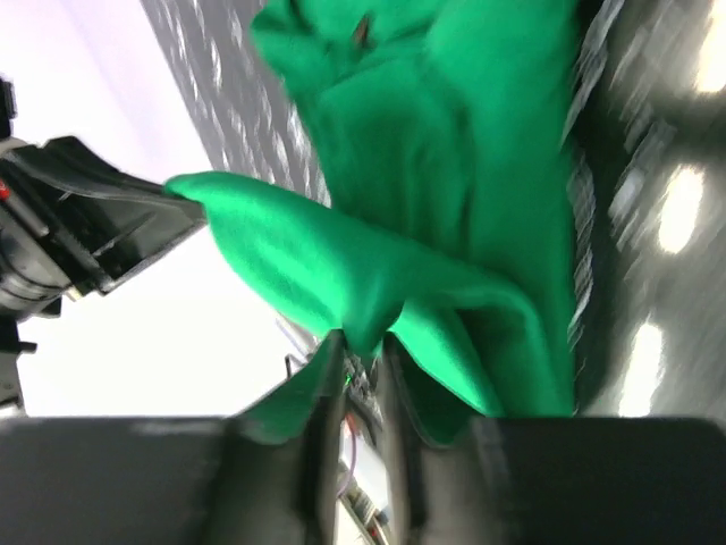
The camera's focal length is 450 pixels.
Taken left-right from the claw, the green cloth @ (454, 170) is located 39 millimeters right.
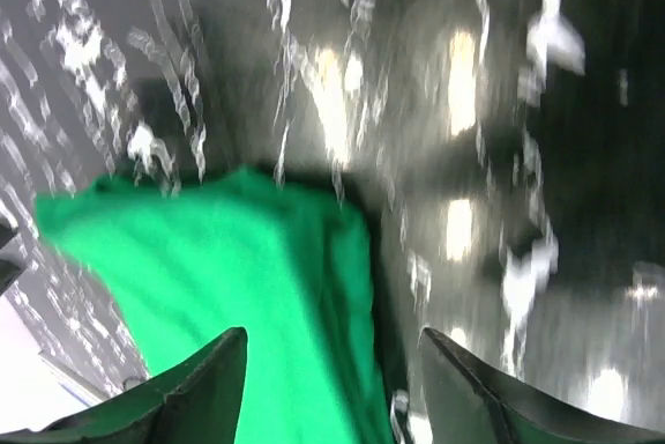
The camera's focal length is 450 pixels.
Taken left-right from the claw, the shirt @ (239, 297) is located 40 millimeters left.
